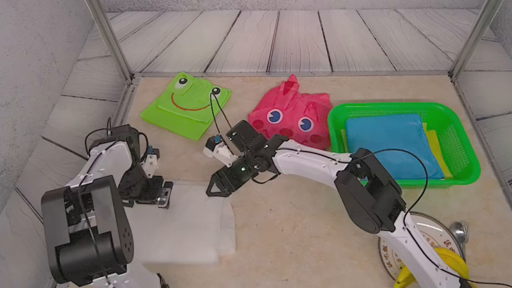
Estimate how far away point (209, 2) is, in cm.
105.6
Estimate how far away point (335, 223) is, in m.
0.891
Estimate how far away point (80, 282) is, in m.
0.475
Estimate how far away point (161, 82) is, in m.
1.222
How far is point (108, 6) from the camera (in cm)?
106.1
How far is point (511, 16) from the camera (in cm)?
98.7
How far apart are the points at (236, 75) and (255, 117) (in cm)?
22.5
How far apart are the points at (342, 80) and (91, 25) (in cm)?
83.5
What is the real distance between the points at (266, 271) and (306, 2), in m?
0.753
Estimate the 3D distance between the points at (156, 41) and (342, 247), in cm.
85.5
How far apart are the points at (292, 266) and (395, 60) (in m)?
0.780
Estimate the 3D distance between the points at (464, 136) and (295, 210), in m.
0.506
